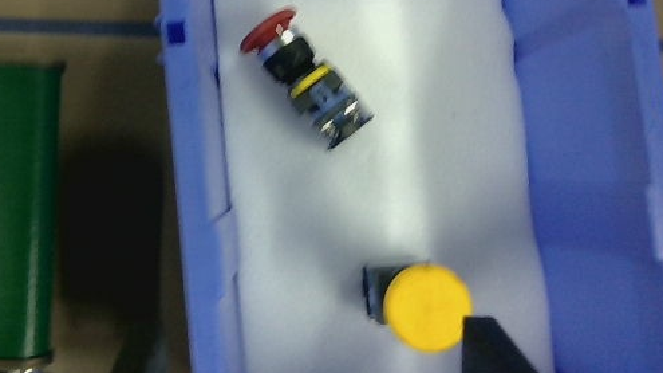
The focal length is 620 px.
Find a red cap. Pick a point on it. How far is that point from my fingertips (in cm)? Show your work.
Where the fingertips would meet: at (311, 344), depth ~ 16.0 cm
Red cap: at (267, 31), depth ~ 36.1 cm
Forward = object depth - fingertip depth = 36.1 - 16.0 = 20.1 cm
Right of the fingertips ~ -1.1 cm
Down from the fingertips ~ -10.9 cm
Distance = sqrt(forward**2 + right**2 + down**2) = sqrt(20.1**2 + (-1.1)**2 + (-10.9)**2) = 22.9 cm
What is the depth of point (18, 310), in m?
0.34
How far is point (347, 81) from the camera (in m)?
0.38
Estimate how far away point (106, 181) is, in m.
0.41
